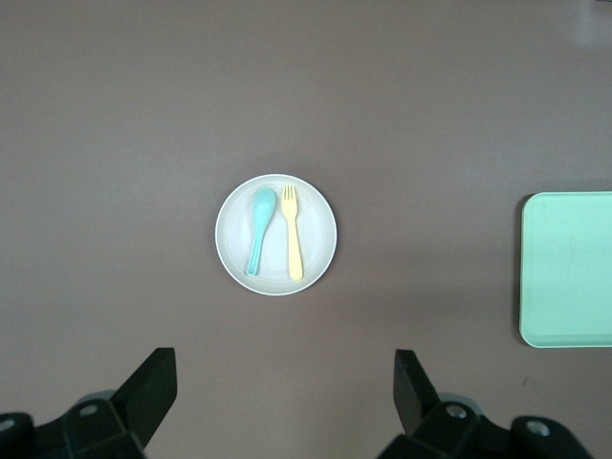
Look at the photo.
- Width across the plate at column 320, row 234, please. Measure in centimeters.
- roughly 20.2cm
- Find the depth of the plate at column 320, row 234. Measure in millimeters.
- roughly 629mm
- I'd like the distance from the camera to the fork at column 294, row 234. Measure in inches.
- roughly 24.5in
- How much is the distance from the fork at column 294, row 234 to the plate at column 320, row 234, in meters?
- roughly 0.045m
